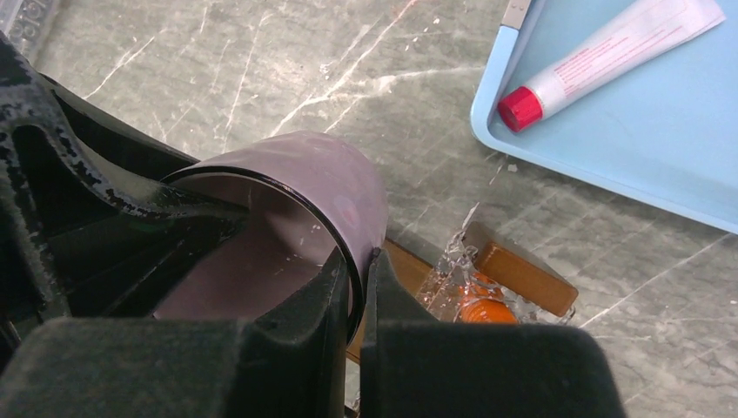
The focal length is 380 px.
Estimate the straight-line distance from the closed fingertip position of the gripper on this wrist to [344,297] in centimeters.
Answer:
5.7

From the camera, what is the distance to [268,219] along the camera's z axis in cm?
19.0

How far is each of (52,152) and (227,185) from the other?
0.091 metres

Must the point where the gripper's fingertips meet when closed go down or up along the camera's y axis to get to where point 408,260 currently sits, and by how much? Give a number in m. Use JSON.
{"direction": "down", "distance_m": 0.022}

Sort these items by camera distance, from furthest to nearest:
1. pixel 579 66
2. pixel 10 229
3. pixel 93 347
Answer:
pixel 579 66, pixel 10 229, pixel 93 347

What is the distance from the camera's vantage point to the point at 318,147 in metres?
0.172

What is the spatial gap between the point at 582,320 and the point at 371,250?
0.254 metres

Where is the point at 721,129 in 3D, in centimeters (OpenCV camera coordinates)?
(25.4, -5.7, 27.5)

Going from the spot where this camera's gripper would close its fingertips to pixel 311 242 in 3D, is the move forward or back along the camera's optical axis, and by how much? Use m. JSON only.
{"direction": "forward", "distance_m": 0.042}

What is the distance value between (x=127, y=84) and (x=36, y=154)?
312 millimetres

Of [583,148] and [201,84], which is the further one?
[201,84]

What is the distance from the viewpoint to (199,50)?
1.025 feet

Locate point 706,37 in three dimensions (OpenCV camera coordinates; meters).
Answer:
(0.237, -0.121, 0.268)

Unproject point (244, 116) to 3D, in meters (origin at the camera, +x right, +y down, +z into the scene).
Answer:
(-0.110, -0.076, 0.316)

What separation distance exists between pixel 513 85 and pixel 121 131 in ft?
0.838

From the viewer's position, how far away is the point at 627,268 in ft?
0.981

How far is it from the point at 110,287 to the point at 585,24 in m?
0.326

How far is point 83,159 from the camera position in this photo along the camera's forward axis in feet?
0.248

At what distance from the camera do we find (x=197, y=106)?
31.9cm

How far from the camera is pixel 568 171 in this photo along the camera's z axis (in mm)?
216

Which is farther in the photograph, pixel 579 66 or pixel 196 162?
pixel 579 66

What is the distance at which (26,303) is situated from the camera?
0.264 feet

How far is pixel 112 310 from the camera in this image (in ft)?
0.372

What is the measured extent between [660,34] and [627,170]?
0.095 meters

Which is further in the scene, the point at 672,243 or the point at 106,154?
the point at 672,243

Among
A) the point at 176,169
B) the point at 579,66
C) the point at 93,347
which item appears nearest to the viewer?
the point at 93,347

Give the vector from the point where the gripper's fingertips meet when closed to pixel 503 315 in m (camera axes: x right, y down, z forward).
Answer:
(0.078, 0.043, 0.065)
